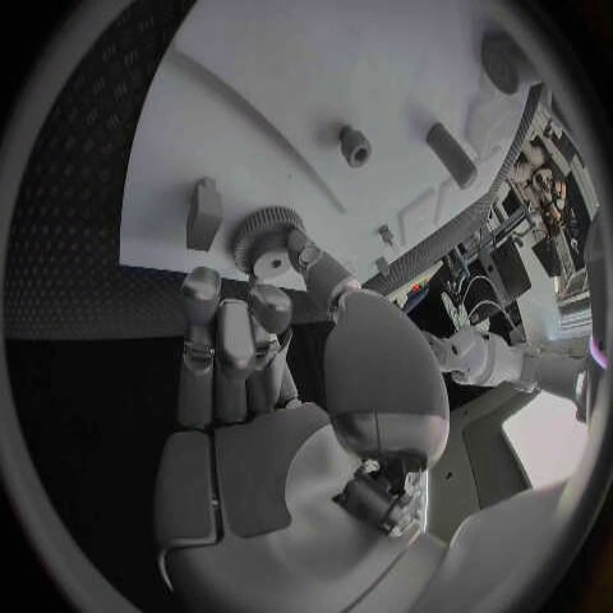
> Is distance camera to the spot at pixel (387, 156) smaller than 0.04 m?
Nope.
> Is distance camera to the spot at pixel (405, 300) smaller than 0.8 m?
Nope.
> Is distance camera to the spot at pixel (189, 216) smaller than 0.03 m?
Nope.
> Is distance camera to the spot at pixel (447, 216) smaller than 0.52 m?
Yep.
